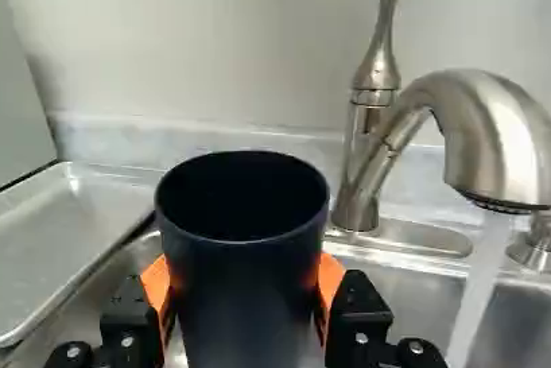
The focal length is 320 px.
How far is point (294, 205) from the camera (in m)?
0.177
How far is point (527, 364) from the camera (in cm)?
33.5
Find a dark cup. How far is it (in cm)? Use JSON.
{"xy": [243, 215], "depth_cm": 19.0}
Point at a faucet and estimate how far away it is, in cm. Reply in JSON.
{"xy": [508, 155], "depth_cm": 13.7}
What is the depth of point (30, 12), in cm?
49.8
